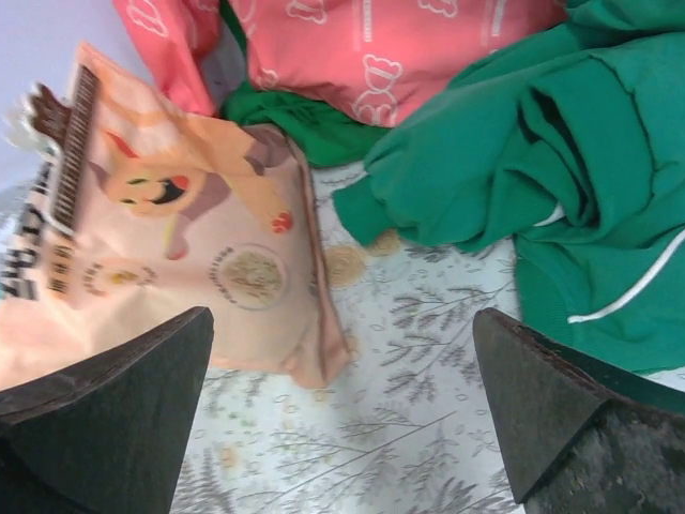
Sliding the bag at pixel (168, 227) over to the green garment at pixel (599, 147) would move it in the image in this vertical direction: up.
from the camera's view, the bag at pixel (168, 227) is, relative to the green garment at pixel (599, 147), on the left.
